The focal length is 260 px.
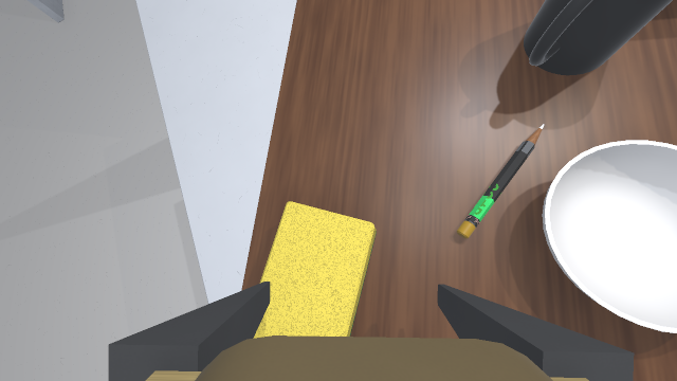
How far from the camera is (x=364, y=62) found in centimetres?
27.9

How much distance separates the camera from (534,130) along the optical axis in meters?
0.23

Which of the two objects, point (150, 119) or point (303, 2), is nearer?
point (303, 2)

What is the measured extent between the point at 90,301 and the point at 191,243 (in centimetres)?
57.6

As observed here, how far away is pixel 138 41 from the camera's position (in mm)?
1670

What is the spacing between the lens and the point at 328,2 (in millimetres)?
310

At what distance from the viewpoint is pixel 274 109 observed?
286mm

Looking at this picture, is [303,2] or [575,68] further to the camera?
[303,2]

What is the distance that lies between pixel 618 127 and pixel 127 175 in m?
1.82

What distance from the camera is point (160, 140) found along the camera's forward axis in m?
1.43

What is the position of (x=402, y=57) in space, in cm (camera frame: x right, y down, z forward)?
(6.7, -13.9, 27.2)

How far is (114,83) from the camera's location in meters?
1.61

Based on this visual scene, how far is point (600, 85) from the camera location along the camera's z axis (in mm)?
228

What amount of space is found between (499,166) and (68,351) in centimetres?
187.3

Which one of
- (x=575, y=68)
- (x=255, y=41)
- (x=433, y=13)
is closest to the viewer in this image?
(x=575, y=68)

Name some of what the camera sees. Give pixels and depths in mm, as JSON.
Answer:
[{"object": "pencil", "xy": [498, 185], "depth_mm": 213}, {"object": "bowl", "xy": [619, 229], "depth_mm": 195}, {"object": "sponge", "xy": [315, 272], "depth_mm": 194}]

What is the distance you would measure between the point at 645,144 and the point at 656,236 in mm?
70

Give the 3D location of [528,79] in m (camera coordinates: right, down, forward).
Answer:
(0.177, -0.103, 0.242)
